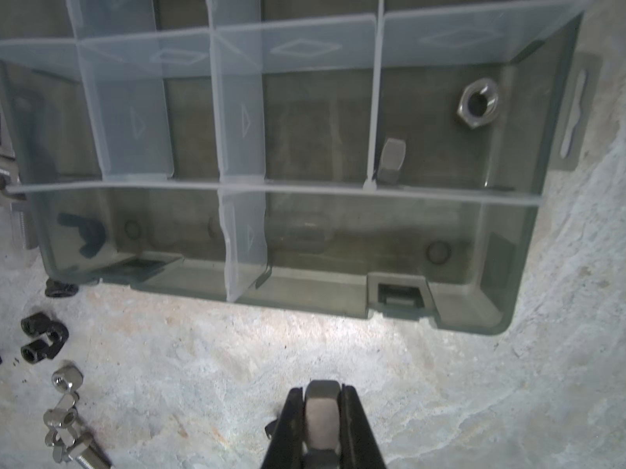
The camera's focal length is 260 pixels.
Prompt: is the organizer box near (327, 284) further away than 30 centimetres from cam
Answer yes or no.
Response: No

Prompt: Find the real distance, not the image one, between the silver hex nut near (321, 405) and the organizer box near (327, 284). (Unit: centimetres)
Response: 11.0

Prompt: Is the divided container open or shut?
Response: Open

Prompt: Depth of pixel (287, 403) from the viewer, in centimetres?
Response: 8.2

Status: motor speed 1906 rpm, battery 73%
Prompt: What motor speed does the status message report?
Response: 1906 rpm

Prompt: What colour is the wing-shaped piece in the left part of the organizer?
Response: It is dark, close to black.

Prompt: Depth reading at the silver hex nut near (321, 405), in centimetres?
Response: 7.9

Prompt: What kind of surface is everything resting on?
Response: Everything rests on a pale, mottled surface that looks like stone or concrete.

